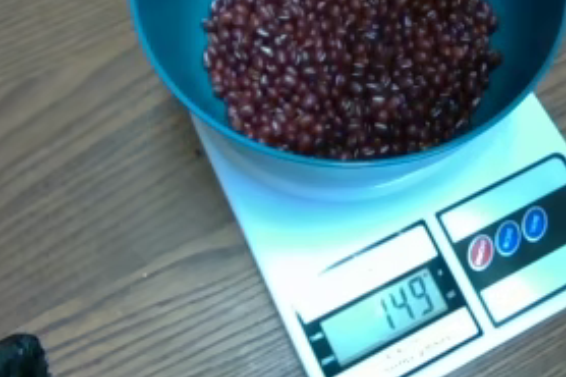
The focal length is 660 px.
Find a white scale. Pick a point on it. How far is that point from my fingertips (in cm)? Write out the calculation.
Where the fingertips would meet: at (371, 374), depth: about 9.5 cm
White scale: at (412, 274), depth: about 28.9 cm
Ahead = object depth - fingertip depth = 28.9 - 9.5 = 19.4 cm
Right of the fingertips: about 1.6 cm
Down from the fingertips: about 2.5 cm
Distance = sqrt(ahead^2 + right^2 + down^2) = sqrt(19.4^2 + 1.6^2 + 2.5^2) = 19.6 cm
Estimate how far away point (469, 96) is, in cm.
28.6
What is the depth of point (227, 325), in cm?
29.5
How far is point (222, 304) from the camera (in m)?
0.298
